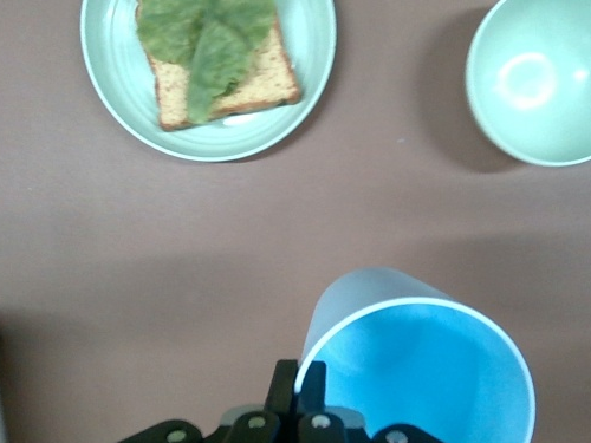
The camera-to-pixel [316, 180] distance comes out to 39 centimeters.
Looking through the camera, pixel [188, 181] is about 40 centimeters away.
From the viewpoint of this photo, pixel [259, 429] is 11 centimeters away.
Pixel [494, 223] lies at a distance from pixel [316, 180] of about 16 centimeters.
